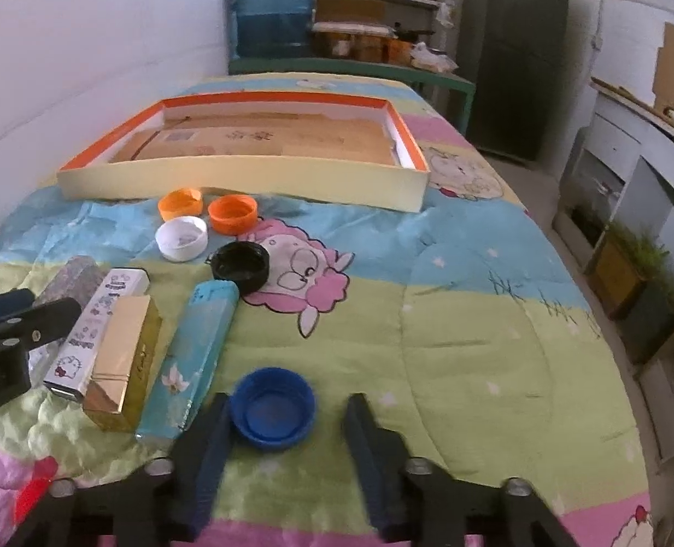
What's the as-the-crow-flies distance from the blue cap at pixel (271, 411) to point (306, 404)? around 0.5 inches
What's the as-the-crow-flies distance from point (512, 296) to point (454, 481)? around 5.7 inches
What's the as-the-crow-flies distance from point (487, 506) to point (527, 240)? around 8.8 inches
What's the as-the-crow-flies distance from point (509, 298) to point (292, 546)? around 6.8 inches
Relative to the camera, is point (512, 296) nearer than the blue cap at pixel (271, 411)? no
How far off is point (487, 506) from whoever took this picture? around 2.4 inches
